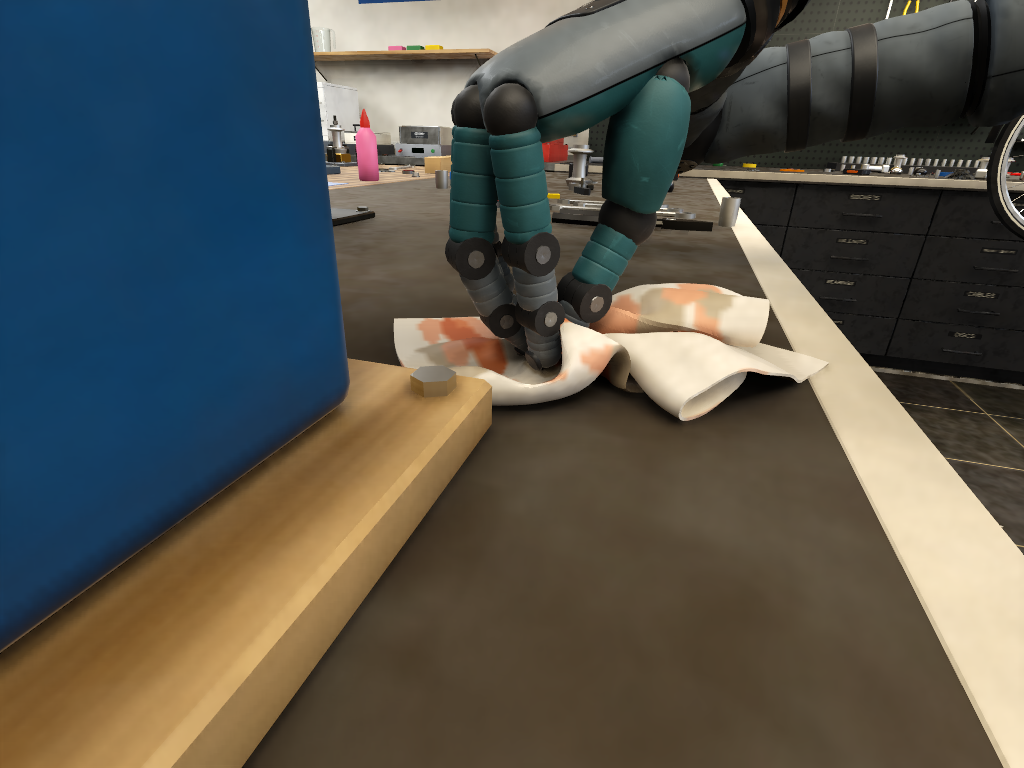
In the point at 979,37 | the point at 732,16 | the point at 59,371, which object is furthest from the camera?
the point at 979,37

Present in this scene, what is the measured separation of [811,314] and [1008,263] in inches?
110.34

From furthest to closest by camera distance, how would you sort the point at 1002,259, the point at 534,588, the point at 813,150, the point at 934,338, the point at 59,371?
the point at 813,150 → the point at 934,338 → the point at 1002,259 → the point at 534,588 → the point at 59,371

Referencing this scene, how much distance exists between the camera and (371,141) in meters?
1.19

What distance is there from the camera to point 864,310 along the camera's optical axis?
8.191ft

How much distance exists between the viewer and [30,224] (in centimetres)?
6.9

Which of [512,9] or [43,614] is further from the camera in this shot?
[512,9]

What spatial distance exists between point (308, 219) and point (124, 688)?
9.3 centimetres

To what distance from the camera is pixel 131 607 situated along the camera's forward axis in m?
0.09

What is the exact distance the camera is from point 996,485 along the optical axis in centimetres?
174.7

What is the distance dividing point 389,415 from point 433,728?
0.08 metres

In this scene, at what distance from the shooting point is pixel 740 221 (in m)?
0.71

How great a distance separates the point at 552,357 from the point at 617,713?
0.447 ft

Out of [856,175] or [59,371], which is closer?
[59,371]

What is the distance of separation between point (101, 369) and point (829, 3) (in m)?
3.77

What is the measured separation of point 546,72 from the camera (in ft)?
0.53

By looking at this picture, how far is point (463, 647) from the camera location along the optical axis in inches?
3.97

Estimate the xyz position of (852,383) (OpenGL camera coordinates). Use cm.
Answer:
(14.2, 0.0, -22.0)

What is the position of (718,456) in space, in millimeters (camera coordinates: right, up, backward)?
(65, -23, -166)

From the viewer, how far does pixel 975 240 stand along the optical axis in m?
2.27

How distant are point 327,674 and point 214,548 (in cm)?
3.1

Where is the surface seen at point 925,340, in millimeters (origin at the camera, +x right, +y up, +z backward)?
(1938, 204, -2470)

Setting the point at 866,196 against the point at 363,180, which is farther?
the point at 866,196
